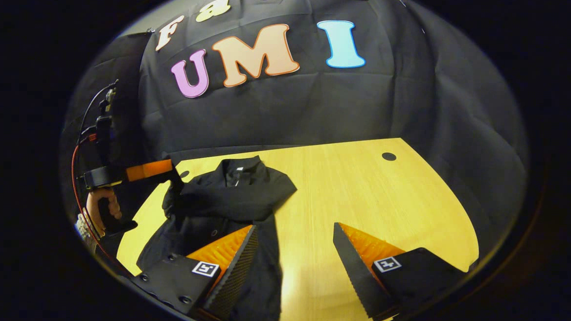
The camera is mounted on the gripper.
Taking point x=201, y=242 as the reference, point x=313, y=148 is farther away by 33.5 centimetres.
The range from the camera to point x=316, y=220 is 32.8 centimetres.
Point x=330, y=275 has a depth from the camera of 20.4 centimetres.
The distance from the camera to point x=202, y=159 comes out to 70.2 centimetres.
The straight-line distance between point x=381, y=168 and point x=330, y=275 is 38.7 centimetres.
Measured from the camera, point x=381, y=168 is 44.3 centimetres away.
